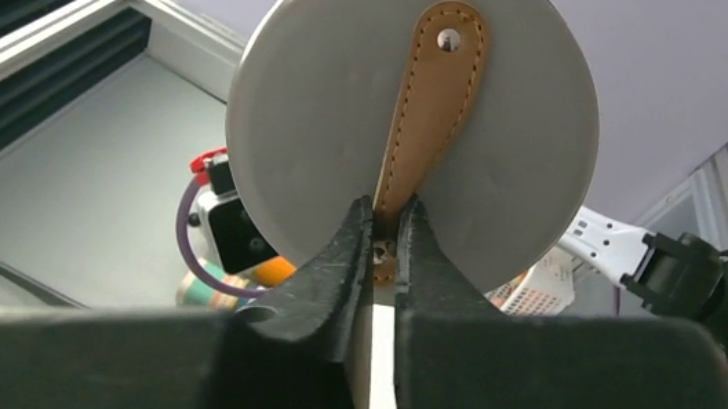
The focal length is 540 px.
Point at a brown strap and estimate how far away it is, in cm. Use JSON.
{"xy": [450, 43], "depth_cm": 13.3}
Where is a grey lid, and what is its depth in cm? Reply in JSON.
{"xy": [315, 84], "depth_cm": 14.5}
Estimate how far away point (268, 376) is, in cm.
4.6
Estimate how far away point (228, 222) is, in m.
0.286
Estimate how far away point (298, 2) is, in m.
0.139
